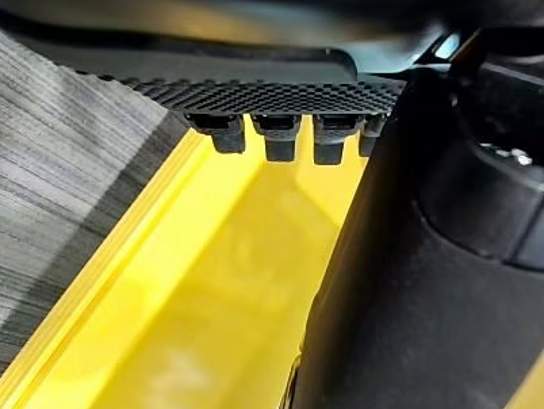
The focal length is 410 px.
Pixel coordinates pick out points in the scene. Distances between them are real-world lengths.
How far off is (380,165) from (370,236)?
0.013m

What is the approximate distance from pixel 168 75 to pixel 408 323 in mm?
59

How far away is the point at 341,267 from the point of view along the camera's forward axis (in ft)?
0.265

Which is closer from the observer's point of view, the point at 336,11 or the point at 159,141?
the point at 336,11

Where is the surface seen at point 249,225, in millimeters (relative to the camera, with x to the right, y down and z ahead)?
(-30, 29, 586)

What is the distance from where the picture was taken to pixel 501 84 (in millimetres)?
58

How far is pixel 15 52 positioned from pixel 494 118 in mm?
639

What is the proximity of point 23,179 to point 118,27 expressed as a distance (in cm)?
64.2

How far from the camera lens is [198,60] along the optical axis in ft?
0.214

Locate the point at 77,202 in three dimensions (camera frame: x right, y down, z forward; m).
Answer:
(-0.294, -0.004, 0.659)

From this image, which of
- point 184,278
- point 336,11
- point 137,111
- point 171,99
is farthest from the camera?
point 137,111

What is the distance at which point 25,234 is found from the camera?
2.086ft

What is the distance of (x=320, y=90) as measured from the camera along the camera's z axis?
0.089 m

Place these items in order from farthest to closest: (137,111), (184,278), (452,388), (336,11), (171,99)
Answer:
(137,111) > (184,278) > (171,99) > (452,388) > (336,11)

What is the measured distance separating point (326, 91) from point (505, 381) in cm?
6.5

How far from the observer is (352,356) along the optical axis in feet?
0.260

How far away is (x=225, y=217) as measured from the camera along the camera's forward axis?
56.1 centimetres

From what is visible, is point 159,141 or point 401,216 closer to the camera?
point 401,216

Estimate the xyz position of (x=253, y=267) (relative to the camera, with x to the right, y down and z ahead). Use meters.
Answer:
(-0.025, 0.092, 0.613)

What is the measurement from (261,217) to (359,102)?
0.498 metres

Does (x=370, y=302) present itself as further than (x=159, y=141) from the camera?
No

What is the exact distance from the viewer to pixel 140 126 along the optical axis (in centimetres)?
66.9

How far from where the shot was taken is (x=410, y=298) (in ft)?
0.222
